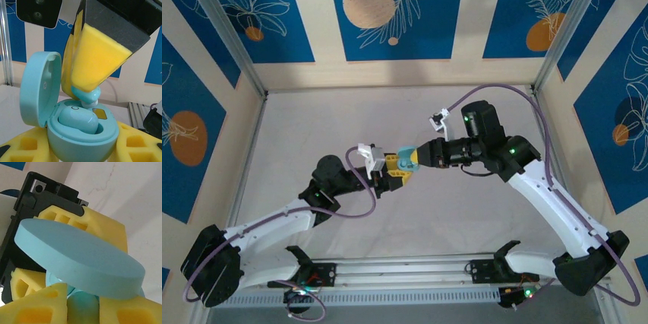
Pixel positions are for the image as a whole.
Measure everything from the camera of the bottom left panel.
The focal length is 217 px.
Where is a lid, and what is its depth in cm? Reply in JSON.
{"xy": [79, 260], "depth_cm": 7.1}
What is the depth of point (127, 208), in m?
0.498
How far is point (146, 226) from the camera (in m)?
0.451
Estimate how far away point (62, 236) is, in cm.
8.7
